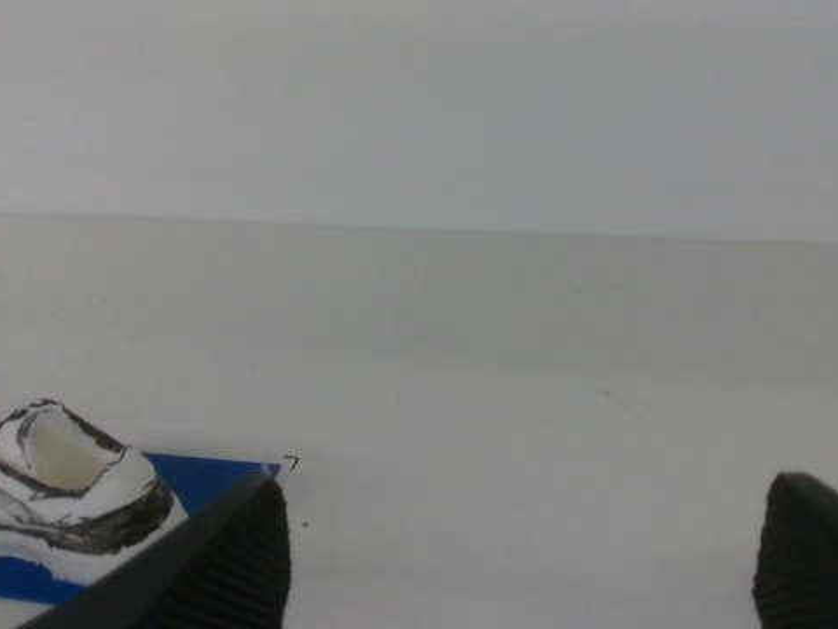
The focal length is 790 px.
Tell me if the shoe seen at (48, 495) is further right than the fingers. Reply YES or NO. NO.
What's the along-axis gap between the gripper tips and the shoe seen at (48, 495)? 17.1 centimetres more.
